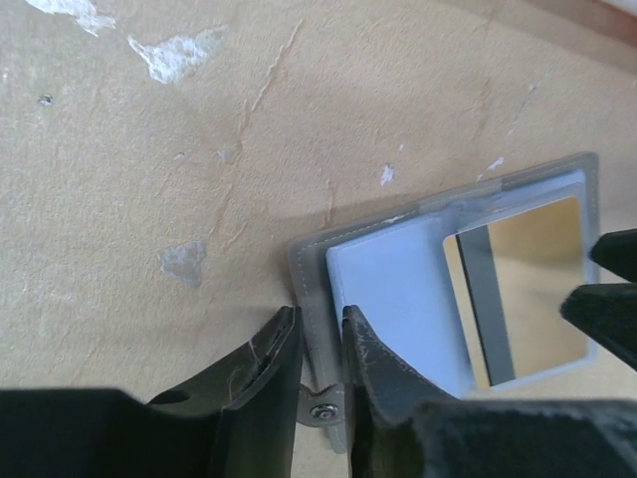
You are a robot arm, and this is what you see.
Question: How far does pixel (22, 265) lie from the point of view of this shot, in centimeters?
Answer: 14.3 centimeters

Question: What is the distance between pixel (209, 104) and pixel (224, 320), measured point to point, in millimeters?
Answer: 79 millimeters

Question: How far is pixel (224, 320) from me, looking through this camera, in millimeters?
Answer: 167 millimeters

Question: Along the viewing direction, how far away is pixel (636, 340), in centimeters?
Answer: 12.6 centimeters

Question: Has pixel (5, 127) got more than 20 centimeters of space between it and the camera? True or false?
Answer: false

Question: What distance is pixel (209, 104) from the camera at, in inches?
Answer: 5.8 inches

